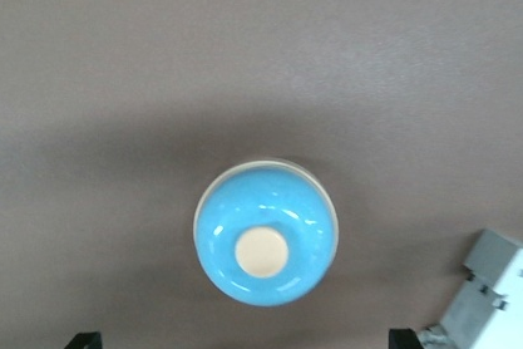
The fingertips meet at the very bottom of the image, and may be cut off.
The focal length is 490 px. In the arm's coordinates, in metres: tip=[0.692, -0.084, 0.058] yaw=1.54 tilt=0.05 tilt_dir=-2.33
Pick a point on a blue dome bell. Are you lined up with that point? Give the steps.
Blue dome bell: pixel (266, 249)
Going straight down, the gripper lands at: (252, 304)
Gap right in the picture ≈ 0.006 m
Gap up in the picture ≈ 0.025 m
Picture right, in the arm's axes = (cos(yaw), sin(yaw)) = (cos(1.54), sin(1.54)) = (0.031, 1.000)
Picture up, in the arm's axes = (-sin(yaw), cos(yaw)) = (-1.000, 0.031)
Move = gap right × picture right + gap up × picture up = 0.006 × (0.031, 1.000) + 0.025 × (-1.000, 0.031) = (-0.025, 0.007) m
New position = tip + move = (0.692, -0.084) + (-0.025, 0.007) = (0.667, -0.077) m
Length of the move = √((-0.025)² + 0.007²) = 0.026 m
Lined up (within 0.02 m)? 0.026 ≥ 0.02, so no
